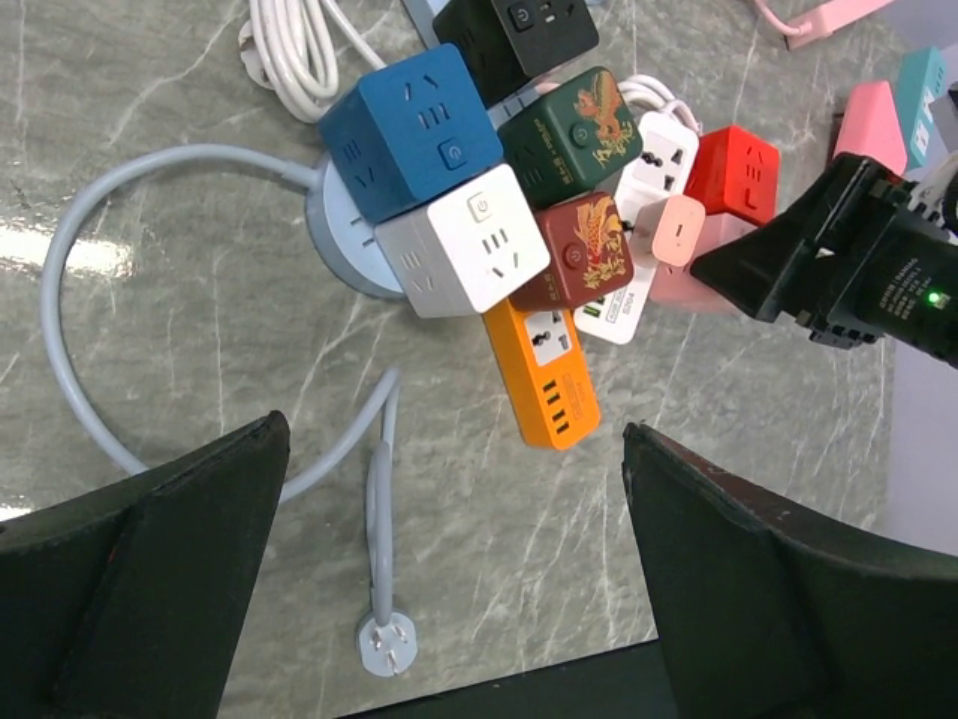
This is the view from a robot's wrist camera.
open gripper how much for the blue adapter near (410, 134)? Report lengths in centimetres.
Approx. 8.1 cm.

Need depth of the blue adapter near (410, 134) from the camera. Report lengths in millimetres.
Approx. 265 mm.

